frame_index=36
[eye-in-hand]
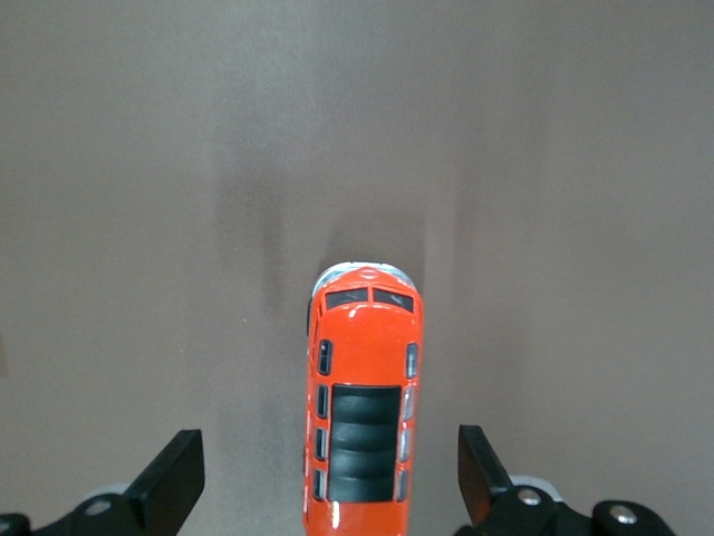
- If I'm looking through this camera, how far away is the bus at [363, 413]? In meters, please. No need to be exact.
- 0.17 meters.
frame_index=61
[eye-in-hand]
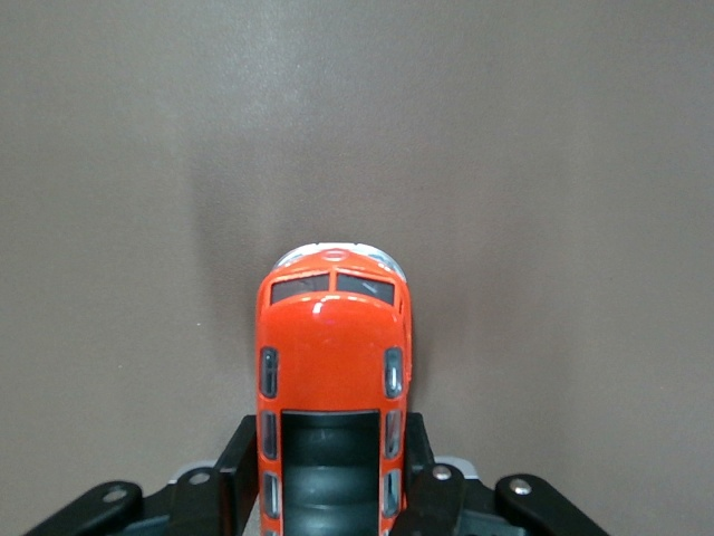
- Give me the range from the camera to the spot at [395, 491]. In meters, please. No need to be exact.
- 0.12 meters.
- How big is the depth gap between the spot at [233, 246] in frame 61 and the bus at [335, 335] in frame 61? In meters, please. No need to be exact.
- 0.05 meters.
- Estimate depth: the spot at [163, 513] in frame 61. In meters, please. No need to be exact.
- 0.11 meters.
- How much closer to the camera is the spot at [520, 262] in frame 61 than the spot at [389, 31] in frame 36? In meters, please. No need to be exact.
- 0.04 meters.
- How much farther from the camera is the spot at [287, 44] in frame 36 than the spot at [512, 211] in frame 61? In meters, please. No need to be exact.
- 0.03 meters.
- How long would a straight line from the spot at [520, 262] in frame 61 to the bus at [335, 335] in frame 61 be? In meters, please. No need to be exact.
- 0.09 meters.
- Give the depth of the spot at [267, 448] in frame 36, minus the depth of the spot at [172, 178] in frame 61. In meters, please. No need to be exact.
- 0.06 meters.
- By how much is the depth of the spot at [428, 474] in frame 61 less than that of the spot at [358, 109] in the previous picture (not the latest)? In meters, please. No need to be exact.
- 0.09 meters.
